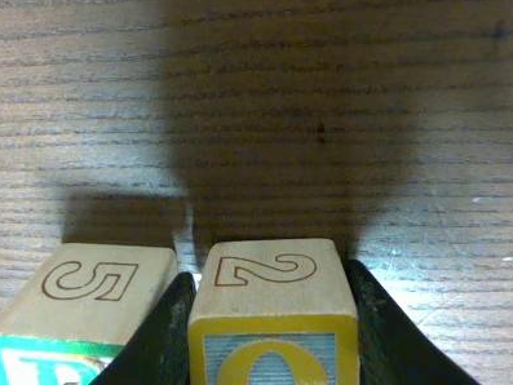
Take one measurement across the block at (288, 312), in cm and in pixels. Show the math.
Actual size ≈ 2.9 cm
Opposite edges: (191, 312), (355, 312)
Apparent size = 355 - 191 = 164 px
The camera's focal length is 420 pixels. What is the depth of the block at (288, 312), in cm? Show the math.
Depth = focal length * actual size / apparent size = 420 * 2.9 / 164 = 7.4 cm
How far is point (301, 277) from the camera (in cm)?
8.4
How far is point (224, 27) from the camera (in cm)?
8.4
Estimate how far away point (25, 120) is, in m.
0.095
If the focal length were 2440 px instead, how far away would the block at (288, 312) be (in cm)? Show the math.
Depth = focal length * actual size / apparent size = 2440 * 2.9 / 164 = 43.1 cm
